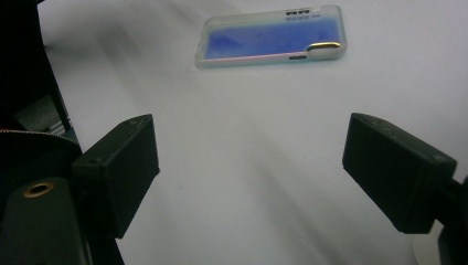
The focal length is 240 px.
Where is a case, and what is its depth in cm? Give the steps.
Position in the image: (270, 36)
Edge pixels: (198, 45), (344, 31)
Size in the image = √((344 - 198)² + (45 - 31)²) = 147 px
Actual size ≈ 15.2 cm
Distance = focal length · actual size / size in the image = 240 · 15.2 / 147 = 24.8 cm
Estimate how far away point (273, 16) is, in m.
0.27
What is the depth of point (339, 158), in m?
0.17
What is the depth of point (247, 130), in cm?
19.6
